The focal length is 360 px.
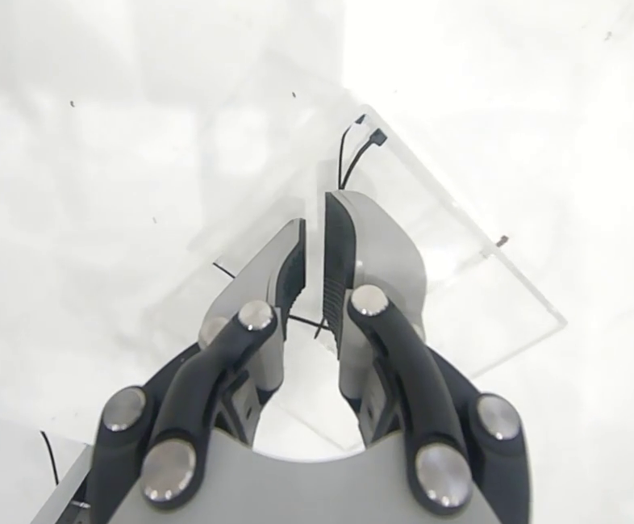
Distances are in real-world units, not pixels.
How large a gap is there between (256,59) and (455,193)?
0.286ft

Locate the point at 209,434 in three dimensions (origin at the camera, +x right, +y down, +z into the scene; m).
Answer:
(-0.019, 0.029, 0.067)

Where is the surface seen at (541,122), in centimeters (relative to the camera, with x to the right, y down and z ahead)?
(7.8, -4.9, 12.1)

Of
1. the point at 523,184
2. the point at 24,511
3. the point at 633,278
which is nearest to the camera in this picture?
the point at 523,184

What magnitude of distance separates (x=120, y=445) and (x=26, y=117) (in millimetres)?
122

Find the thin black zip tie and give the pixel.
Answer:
(353, 156)

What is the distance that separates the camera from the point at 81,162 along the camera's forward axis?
13.0 centimetres

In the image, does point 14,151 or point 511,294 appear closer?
point 14,151

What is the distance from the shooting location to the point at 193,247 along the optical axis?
150 millimetres

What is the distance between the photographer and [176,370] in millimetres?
83

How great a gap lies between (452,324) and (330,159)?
0.314 ft

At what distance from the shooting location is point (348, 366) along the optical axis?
8.8 centimetres

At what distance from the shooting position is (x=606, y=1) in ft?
0.334

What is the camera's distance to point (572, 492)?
237 millimetres

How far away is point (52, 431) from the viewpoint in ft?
0.709

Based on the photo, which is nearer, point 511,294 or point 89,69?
point 89,69

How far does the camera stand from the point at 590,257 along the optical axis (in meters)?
0.151

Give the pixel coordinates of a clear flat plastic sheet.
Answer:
(488, 294)

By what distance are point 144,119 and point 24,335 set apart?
5.13 inches
